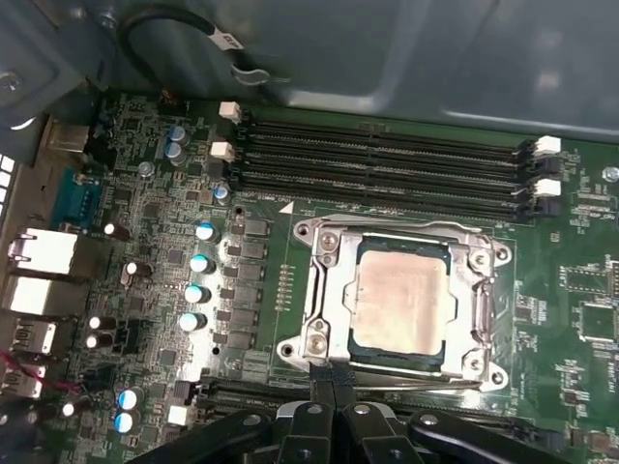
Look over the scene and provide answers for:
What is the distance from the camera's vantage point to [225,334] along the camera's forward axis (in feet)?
0.575

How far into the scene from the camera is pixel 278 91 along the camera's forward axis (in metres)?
0.192

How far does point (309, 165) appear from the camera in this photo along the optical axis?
188 millimetres

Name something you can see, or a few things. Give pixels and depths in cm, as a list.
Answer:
- cpu (400,296): 17.1 cm
- thin metal lever (427,389): 16.8 cm
- green motherboard (165,320): 17.8 cm

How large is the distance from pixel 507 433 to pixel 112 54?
0.234 m

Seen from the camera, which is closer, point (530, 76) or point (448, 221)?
point (530, 76)

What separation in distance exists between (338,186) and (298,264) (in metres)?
0.043

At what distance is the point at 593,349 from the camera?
0.566ft

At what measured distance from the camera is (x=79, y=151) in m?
0.168

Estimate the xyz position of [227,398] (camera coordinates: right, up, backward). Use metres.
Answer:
(-0.035, -0.071, -0.168)

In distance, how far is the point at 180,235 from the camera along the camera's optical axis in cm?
18.6

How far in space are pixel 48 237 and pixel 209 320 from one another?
0.076 m

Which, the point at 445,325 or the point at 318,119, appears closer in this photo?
the point at 445,325

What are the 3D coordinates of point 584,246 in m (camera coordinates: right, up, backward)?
(0.132, -0.004, -0.181)

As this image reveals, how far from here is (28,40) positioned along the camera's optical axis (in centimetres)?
12.4

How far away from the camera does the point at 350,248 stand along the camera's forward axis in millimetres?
177

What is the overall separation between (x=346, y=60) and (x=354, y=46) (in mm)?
10
